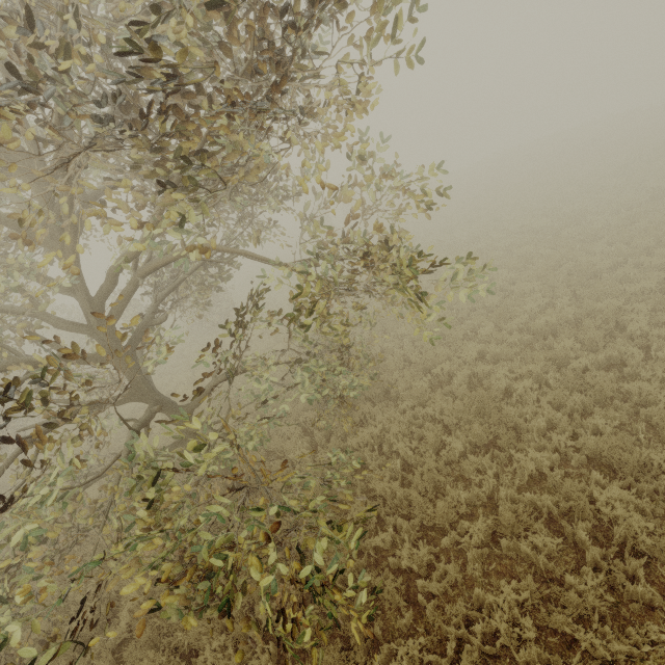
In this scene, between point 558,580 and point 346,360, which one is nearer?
point 558,580

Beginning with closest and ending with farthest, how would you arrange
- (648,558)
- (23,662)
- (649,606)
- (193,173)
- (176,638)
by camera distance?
(193,173)
(649,606)
(648,558)
(176,638)
(23,662)

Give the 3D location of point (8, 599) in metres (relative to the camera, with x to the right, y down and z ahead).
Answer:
(-4.62, 3.81, 4.75)

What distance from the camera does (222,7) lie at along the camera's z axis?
2.44 m

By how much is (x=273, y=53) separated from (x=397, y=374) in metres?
8.14

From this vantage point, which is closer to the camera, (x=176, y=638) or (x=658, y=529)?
(x=658, y=529)

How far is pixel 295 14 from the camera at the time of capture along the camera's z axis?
2.51m

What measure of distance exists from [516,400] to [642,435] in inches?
92.5

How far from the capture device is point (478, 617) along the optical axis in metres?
4.68

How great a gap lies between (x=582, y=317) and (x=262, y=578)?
33.5ft

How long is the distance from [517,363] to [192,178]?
8.50 m

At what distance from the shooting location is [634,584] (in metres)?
4.30

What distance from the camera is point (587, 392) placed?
7148 mm

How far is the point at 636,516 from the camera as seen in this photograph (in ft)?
15.5

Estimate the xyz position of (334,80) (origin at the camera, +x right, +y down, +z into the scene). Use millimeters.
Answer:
(13, -2097, 2768)

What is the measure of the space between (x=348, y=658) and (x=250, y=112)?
684 centimetres

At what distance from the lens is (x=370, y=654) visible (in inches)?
191

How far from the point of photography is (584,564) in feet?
16.1

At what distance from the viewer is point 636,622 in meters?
4.23

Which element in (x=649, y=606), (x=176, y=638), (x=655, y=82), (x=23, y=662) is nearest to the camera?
(x=649, y=606)

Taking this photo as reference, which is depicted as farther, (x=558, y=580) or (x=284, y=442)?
(x=284, y=442)

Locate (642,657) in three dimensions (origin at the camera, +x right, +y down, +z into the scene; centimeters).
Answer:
(372, 389, 398)
